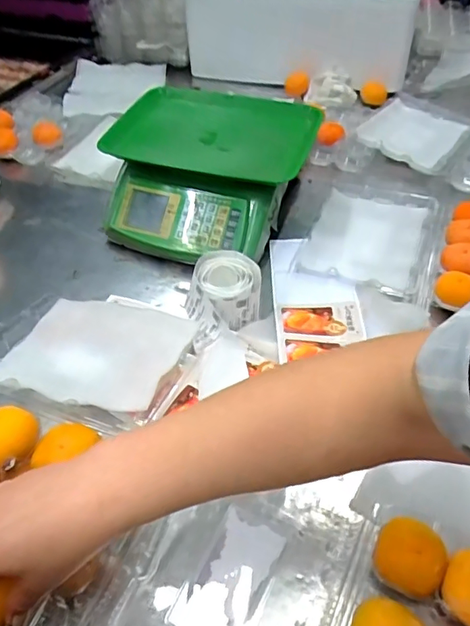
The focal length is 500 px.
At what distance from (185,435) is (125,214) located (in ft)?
1.522

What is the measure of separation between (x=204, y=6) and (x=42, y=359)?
896mm

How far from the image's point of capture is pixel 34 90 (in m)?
1.057

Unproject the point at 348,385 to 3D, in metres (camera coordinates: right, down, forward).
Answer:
(0.072, 0.046, 0.316)

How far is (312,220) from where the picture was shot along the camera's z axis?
2.501 ft

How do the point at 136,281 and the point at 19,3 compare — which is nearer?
the point at 136,281

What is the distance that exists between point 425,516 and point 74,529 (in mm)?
313

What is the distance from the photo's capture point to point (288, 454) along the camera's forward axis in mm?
318

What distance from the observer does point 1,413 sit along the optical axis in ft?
1.455

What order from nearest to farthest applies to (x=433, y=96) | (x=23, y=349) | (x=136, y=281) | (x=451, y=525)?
(x=451, y=525)
(x=23, y=349)
(x=136, y=281)
(x=433, y=96)

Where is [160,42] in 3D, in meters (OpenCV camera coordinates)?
(-0.167, -0.607, 1.116)

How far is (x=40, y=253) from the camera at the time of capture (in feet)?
2.460

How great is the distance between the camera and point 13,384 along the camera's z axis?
510 mm

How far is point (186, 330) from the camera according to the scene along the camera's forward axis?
0.579 m

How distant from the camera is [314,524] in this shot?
18.40 inches

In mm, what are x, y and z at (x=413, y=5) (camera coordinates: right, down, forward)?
(348, -598, 970)

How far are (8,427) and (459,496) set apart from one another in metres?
0.405

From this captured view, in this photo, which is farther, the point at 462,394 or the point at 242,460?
the point at 242,460

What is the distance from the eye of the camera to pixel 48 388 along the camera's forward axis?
518mm

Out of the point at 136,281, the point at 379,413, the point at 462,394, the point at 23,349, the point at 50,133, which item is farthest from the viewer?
the point at 50,133

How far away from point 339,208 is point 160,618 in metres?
0.598

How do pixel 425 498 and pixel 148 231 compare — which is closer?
pixel 425 498

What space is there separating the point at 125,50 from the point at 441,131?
74.4 cm
